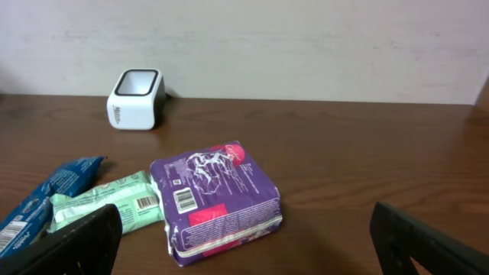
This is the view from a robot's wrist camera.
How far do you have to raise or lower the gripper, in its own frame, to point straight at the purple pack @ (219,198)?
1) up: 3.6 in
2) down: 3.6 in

2

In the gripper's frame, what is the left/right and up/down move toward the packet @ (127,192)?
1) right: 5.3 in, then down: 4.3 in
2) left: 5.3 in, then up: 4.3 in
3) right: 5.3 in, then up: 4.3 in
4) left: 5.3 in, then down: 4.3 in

4

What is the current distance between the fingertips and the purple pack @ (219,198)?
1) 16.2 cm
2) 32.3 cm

1

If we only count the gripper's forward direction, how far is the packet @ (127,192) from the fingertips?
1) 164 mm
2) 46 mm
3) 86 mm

1

